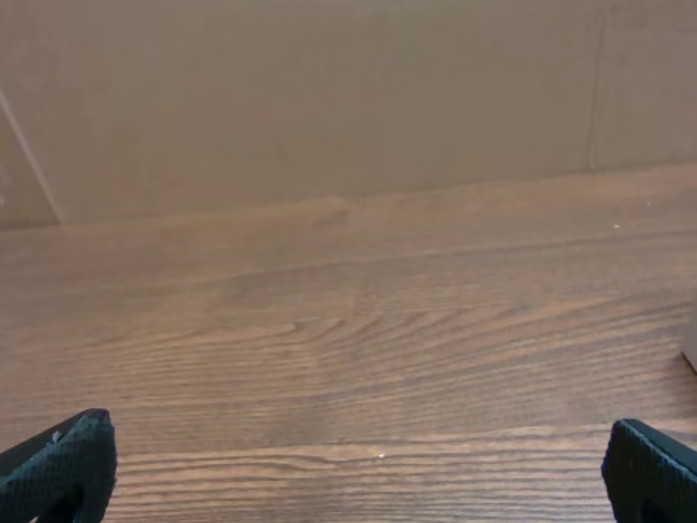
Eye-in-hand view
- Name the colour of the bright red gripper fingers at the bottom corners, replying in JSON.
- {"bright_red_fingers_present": false, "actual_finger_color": "dark grey or black"}
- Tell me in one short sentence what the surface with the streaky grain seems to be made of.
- It seems to be made of wood, or a wood-look material.
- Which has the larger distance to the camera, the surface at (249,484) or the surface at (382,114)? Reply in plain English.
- Of the surface at (249,484) and the surface at (382,114), the more remote from the camera is the surface at (382,114).
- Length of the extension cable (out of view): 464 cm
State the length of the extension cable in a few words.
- 464 cm
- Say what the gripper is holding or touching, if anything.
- Nothing, it's empty
